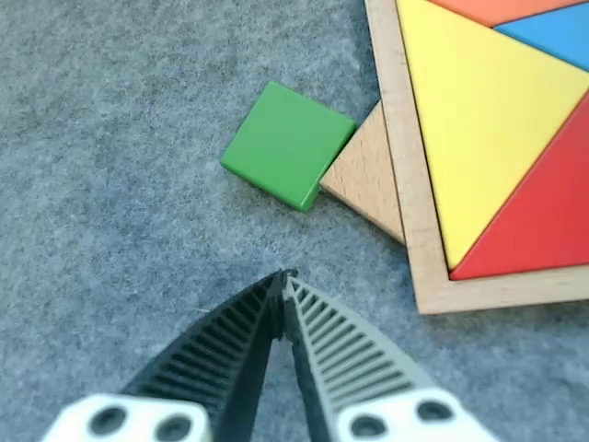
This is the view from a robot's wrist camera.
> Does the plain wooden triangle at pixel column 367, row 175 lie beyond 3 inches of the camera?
Yes.
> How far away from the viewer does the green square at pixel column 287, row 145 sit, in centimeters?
Approx. 14.5 centimeters.
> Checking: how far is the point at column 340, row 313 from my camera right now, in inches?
Approx. 4.1 inches.
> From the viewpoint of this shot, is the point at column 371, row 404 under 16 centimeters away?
Yes.
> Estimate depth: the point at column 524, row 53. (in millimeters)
Approx. 128 millimeters.
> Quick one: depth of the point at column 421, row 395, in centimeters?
Approx. 7.7 centimeters.
